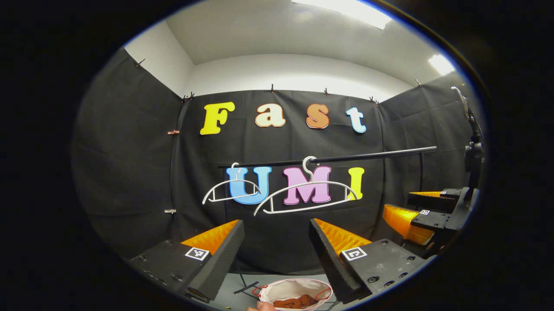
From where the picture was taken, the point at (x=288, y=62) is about 146 centimeters away.
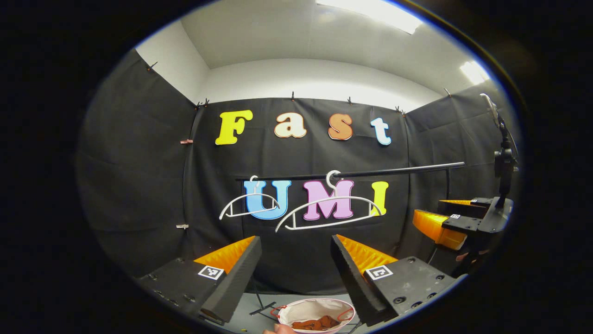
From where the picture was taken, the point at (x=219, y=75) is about 156 centimeters away.
